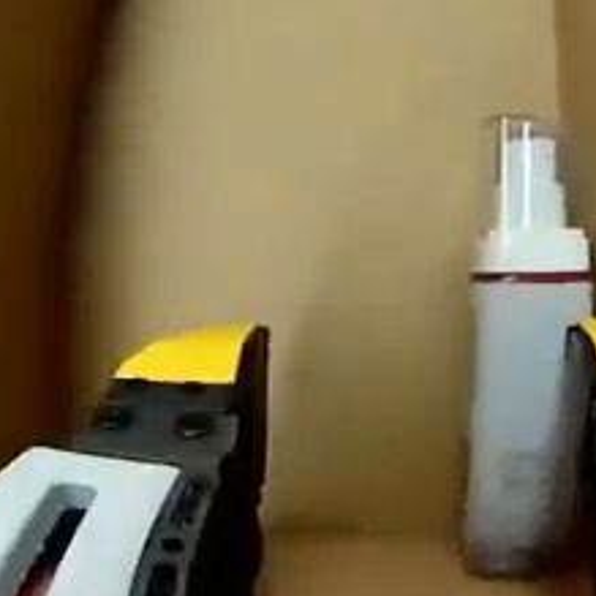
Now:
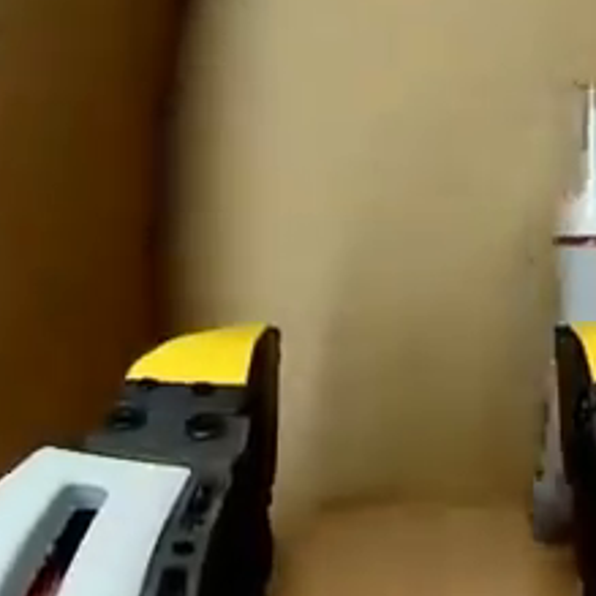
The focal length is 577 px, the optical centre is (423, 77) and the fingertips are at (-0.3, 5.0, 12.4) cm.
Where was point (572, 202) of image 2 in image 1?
[486, 237]
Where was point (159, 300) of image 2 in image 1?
[65, 309]
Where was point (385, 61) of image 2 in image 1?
[306, 79]
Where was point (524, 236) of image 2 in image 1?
[440, 268]
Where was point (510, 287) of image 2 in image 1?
[425, 320]
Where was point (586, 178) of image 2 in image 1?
[500, 212]
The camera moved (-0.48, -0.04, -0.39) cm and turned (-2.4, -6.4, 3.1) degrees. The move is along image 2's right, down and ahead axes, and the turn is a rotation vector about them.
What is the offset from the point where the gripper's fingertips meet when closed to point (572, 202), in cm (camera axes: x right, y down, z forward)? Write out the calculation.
Match in image 1: (486, 237)
Lens distortion: too large to triangulate
Estimated depth ≈ 13.7 cm
Right of the camera ≈ 3.7 cm
Down from the camera ≈ 3.1 cm
From the fingertips = (right, down, depth) - fingertips = (3.7, 3.1, 13.7) - (-0.3, 5.0, 12.4) = (4.0, -1.9, 1.3) cm
If I closed now, would that point be between the fingertips? no
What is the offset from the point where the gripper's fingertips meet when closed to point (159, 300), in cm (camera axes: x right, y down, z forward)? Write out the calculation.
Match in image 1: (65, 309)
Lens distortion: too large to triangulate
Estimated depth ≈ 15.3 cm
Right of the camera ≈ -8.1 cm
Down from the camera ≈ 6.8 cm
From the fingertips = (right, down, depth) - fingertips = (-8.1, 6.8, 15.3) - (-0.3, 5.0, 12.4) = (-7.8, 1.8, 2.9) cm
If I closed now, would that point be between the fingertips? no
